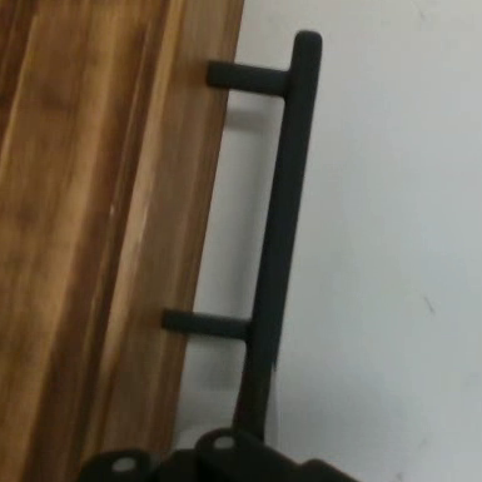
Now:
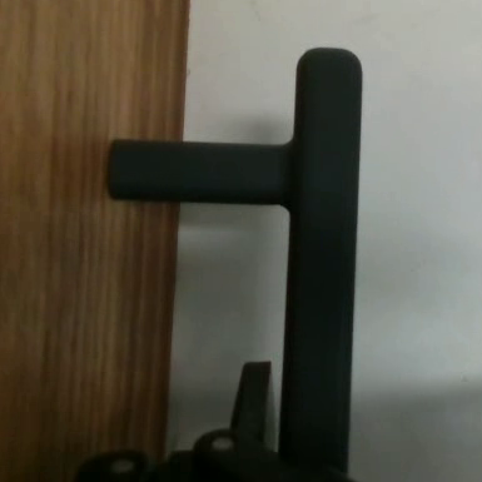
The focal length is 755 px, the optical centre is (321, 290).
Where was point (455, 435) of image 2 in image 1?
[370, 252]
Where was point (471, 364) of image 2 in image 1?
[382, 219]
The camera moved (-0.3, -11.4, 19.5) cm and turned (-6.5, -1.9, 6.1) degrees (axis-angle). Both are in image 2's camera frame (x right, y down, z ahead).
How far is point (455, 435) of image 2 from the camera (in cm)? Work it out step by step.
Match in image 1: (370, 252)
Lens distortion: small
Corrected for the turn = (370, 252) rotated by (6.5, 1.9, -6.1) degrees = (387, 159)
Disparity in y = 159 − 435 = -276 px
Pixels from centre = 159 − 290 = -131 px
Depth = (focal length × move down − pixels from centre × move ahead) / disparity = (755 × (-11.4) − (-131) × 19.5) / (-276) = (-8607 − (-2554.5)) / (-276) = -6052.5 / (-276) = 21.9 cm
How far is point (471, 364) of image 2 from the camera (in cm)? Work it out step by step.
Match in image 1: (382, 219)
Lens distortion: small
Corrected for the turn = (382, 219) rotated by (6.5, 1.9, -6.1) degrees = (396, 123)
Disparity in y = 123 − 364 = -241 px
Pixels from centre = 123 − 290 = -167 px
Depth = (focal length × move down − pixels from centre × move ahead) / disparity = (755 × (-11.4) − (-167) × 19.5) / (-241) = (-8607 − (-3256.5)) / (-241) = -5350.5 / (-241) = 22.2 cm
